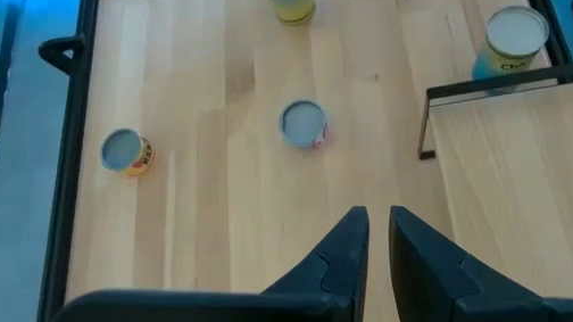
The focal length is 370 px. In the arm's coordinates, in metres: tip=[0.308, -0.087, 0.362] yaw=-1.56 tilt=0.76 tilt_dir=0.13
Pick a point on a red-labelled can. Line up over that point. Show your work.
Red-labelled can: pixel (302, 124)
Going straight down, the gripper lands at: (386, 294)
Error right in the picture: about -0.103 m
Error up in the picture: about 0.218 m
Picture right, in the arm's axes = (cos(yaw), sin(yaw)) = (cos(-1.56), sin(-1.56)) = (0.011, -1.000)
Picture up, in the arm's axes = (-sin(yaw), cos(yaw)) = (1.000, 0.011)
Move = error right * picture right + error up * picture up = -0.103 * (0.011, -1.000) + 0.218 * (1.000, 0.011) = (0.217, 0.105) m
Target = tip + move = (0.308, -0.087) + (0.217, 0.105) = (0.525, 0.018) m
Length of the move = sqrt(0.217^2 + 0.105^2) = 0.241 m
Already lined up (within 0.02 m)? 0.241 >= 0.02, so no
